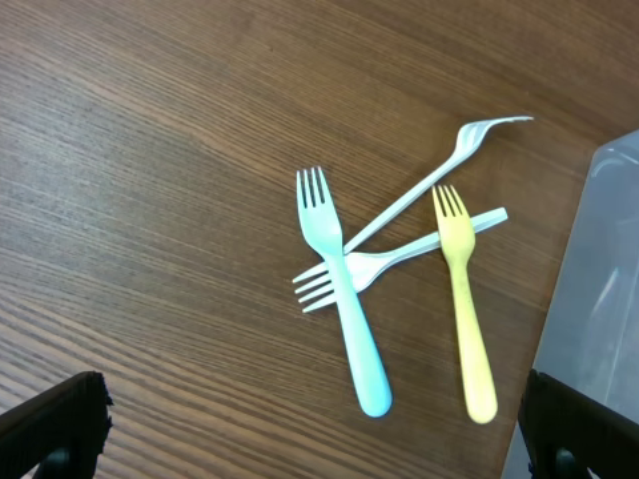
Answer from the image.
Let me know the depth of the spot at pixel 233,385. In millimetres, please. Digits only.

253

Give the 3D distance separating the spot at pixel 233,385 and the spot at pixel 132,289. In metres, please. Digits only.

0.081

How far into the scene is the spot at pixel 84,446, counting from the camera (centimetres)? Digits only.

8.6

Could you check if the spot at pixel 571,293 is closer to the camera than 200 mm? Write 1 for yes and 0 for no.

0

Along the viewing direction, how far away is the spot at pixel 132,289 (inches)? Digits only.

9.7

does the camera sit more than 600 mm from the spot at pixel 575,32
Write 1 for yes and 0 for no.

0

